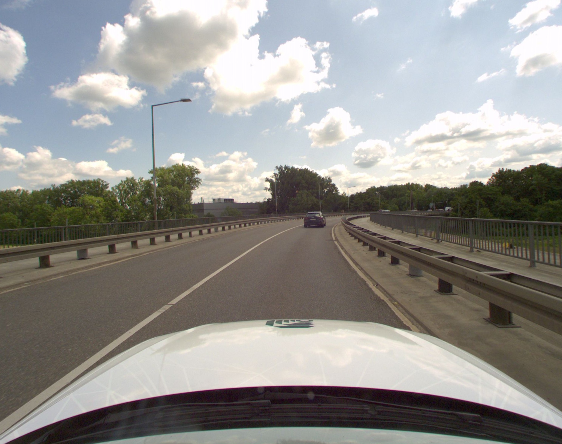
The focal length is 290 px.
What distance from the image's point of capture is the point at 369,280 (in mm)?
6234

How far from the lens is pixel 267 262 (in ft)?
28.8

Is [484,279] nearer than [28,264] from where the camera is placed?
Yes

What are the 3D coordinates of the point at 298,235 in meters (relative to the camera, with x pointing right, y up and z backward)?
(1.07, -0.83, -17.84)

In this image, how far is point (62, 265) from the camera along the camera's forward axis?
8.17 m

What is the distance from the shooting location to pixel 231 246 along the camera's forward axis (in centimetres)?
1301

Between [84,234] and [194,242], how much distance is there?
4627mm

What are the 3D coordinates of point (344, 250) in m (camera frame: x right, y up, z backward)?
(2.41, -1.05, -11.00)

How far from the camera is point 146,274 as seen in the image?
734 cm

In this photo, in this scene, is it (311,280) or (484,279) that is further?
(311,280)

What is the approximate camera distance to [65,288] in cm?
610

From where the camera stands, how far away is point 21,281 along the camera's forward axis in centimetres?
645

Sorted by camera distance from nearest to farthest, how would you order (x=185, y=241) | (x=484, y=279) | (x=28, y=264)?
(x=484, y=279) → (x=28, y=264) → (x=185, y=241)

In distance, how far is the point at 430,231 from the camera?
1180 centimetres

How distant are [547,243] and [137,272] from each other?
9.28 m

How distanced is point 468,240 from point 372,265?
3707mm

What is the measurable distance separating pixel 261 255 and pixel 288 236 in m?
7.76

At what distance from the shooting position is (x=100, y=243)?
9.59 m

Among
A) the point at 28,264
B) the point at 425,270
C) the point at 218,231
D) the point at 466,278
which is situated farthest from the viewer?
the point at 218,231

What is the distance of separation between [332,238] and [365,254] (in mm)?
6474

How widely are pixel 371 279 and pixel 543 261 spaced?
11.7 ft

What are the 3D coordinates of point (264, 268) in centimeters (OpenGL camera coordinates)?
(-43, -122, -784)
